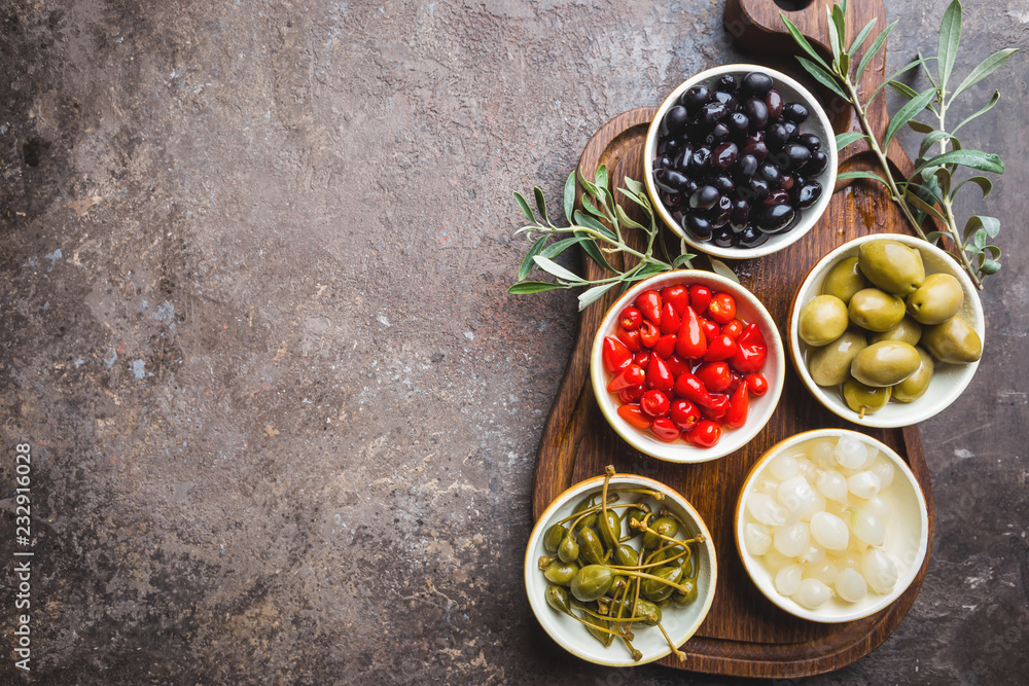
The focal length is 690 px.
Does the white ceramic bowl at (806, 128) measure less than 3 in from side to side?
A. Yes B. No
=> B
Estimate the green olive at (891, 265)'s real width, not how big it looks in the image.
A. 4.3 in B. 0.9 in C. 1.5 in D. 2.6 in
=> B
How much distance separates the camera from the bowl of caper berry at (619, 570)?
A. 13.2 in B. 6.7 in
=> A
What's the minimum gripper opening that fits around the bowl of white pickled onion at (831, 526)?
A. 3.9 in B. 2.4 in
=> A
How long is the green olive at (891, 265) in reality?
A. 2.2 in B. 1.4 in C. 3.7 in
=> B
